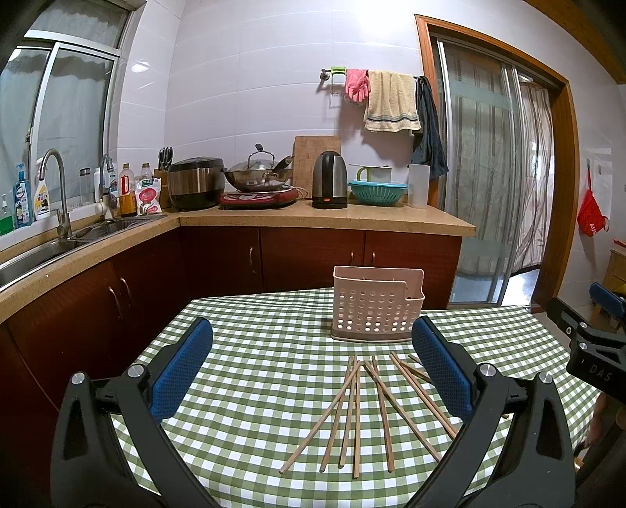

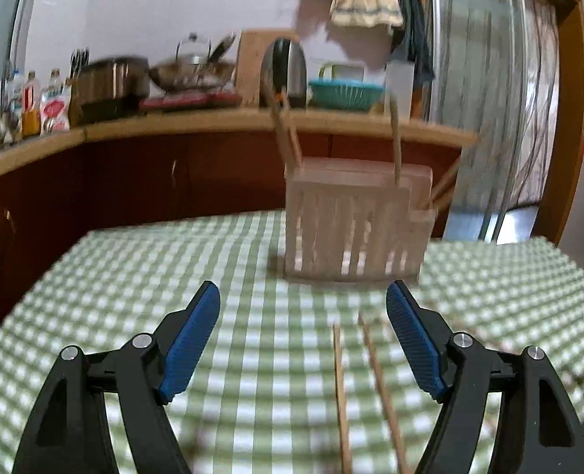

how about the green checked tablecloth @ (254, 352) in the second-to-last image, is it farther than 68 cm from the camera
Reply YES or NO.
NO
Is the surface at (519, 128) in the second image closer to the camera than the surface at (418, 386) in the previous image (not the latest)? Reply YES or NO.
NO
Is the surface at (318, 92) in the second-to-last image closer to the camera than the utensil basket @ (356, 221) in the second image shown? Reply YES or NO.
NO
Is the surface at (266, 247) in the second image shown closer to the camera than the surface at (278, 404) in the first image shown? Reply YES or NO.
NO
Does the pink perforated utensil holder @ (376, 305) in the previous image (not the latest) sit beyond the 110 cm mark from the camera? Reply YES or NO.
NO
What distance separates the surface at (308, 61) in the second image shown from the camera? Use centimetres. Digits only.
99.3
